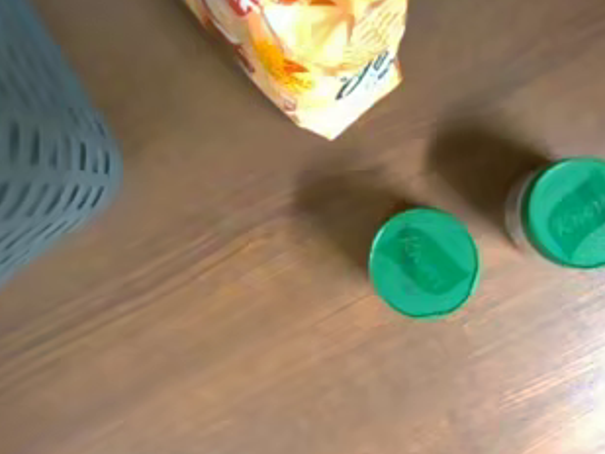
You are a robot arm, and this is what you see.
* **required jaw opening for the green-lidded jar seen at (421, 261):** 64 millimeters.
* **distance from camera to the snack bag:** 319 millimeters.
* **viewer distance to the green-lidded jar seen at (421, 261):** 379 millimeters.
